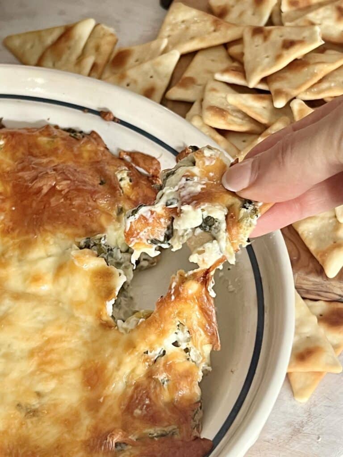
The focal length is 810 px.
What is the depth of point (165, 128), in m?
0.493
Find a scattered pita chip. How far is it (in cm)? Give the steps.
Pixel: (195, 29)
Edges: (162, 25), (242, 34)
Span in the image = sqrt((242 - 162)**2 + (34 - 25)**2) = 81 px
Actual span ~ 5.6 cm
Depth = focal length * actual span / span in the image = 810 * 5.6 / 81 = 56.0 cm
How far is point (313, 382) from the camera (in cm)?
46.8
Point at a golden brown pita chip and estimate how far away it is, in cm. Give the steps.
Pixel: (275, 48)
Edges: (244, 62), (319, 30)
Span in the image = sqrt((319 - 244)**2 + (62 - 30)**2) = 82 px
Actual span ~ 5.4 cm
Depth = focal length * actual span / span in the image = 810 * 5.4 / 82 = 53.3 cm
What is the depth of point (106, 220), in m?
0.446
